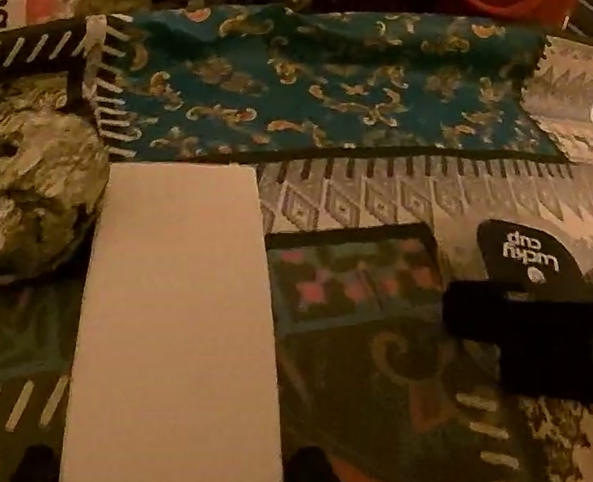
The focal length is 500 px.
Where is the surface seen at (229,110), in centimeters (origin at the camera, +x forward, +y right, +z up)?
(21.8, -2.8, 5.9)

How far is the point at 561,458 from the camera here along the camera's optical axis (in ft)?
0.449

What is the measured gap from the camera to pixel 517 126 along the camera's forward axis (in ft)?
0.903

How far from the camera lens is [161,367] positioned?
4.45 inches

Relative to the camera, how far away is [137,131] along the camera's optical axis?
196 mm

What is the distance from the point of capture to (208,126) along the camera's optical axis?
20.6 cm

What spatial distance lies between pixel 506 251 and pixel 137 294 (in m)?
0.128

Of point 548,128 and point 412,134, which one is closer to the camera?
point 412,134

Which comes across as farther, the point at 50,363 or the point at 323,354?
the point at 323,354

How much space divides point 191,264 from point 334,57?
0.544 ft

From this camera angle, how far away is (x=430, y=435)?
0.436ft

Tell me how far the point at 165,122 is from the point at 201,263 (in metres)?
0.092

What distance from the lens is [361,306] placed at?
15.8 cm

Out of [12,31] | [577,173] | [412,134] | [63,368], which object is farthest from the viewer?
[577,173]

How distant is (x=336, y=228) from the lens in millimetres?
179

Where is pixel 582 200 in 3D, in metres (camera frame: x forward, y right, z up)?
(0.242, 0.159, 0.029)

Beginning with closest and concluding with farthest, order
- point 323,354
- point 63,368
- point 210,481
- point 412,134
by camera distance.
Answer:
point 210,481 < point 63,368 < point 323,354 < point 412,134

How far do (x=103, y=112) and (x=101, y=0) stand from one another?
0.299ft

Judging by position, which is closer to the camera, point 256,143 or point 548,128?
point 256,143

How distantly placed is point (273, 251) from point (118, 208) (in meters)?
0.052

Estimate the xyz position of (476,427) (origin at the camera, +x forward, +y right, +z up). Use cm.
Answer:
(13.8, 5.8, -5.3)

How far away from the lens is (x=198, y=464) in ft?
0.324

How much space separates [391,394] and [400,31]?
190 mm
